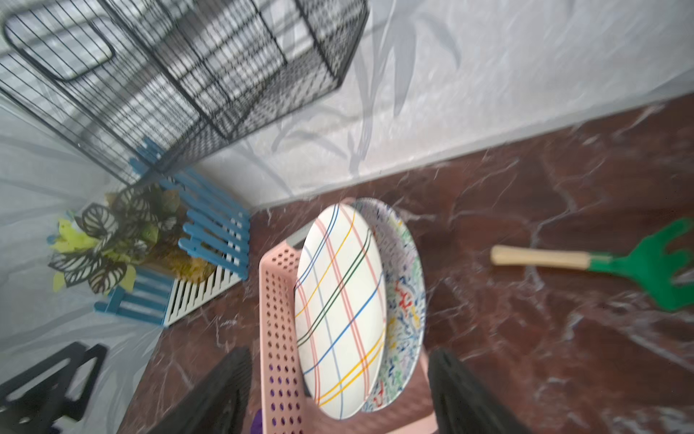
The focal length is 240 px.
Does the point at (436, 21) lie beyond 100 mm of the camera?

yep

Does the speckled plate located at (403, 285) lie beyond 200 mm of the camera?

yep

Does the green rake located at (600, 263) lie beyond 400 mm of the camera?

nope

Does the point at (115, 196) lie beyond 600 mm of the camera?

nope

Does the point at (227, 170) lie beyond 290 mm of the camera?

yep

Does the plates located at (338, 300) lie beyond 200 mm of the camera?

yep

